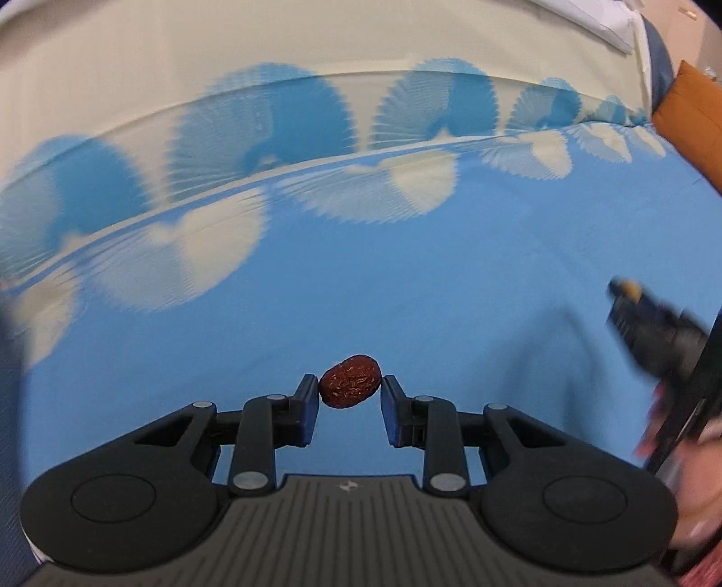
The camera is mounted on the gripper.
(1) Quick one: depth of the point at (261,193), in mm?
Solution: 437 mm
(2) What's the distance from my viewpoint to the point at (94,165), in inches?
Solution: 12.2 in
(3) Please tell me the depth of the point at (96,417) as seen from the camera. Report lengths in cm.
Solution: 26.9 cm
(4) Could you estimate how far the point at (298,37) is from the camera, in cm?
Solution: 32.9 cm
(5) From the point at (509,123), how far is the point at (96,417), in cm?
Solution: 81.1 cm
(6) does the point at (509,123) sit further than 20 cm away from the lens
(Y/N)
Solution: Y
